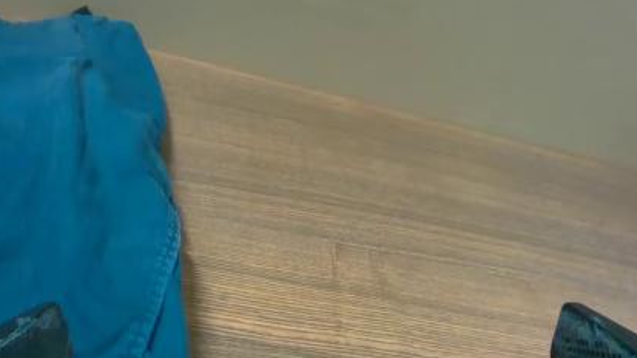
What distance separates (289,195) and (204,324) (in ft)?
0.500

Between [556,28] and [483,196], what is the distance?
9.16 inches

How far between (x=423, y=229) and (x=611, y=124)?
0.390m

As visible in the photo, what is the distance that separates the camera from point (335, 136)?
1.740 feet

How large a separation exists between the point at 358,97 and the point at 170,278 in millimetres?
425

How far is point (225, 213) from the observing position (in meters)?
0.379

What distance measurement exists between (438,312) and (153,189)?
8.39 inches

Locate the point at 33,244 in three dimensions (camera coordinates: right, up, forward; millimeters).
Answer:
(-140, -32, 245)

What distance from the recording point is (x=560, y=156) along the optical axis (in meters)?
0.667

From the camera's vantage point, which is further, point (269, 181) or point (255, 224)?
point (269, 181)

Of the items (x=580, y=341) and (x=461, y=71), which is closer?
(x=580, y=341)

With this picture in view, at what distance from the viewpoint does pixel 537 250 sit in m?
0.463

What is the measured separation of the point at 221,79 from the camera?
563mm

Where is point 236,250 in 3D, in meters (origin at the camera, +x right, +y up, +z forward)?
(-0.057, -0.049, 0.351)

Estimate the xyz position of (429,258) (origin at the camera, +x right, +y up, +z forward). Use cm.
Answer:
(8.9, -6.3, 40.7)

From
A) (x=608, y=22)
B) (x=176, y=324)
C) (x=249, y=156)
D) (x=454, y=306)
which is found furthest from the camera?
(x=608, y=22)

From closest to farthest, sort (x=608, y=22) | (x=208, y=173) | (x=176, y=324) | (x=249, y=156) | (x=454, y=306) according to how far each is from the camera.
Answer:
(x=176, y=324)
(x=454, y=306)
(x=208, y=173)
(x=249, y=156)
(x=608, y=22)

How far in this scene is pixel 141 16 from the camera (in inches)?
22.13

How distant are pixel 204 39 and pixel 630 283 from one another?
50.8 cm

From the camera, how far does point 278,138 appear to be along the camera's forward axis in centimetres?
49.6

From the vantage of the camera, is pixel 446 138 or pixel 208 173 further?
pixel 446 138

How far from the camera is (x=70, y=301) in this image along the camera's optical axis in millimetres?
227

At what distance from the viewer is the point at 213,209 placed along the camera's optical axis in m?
0.380
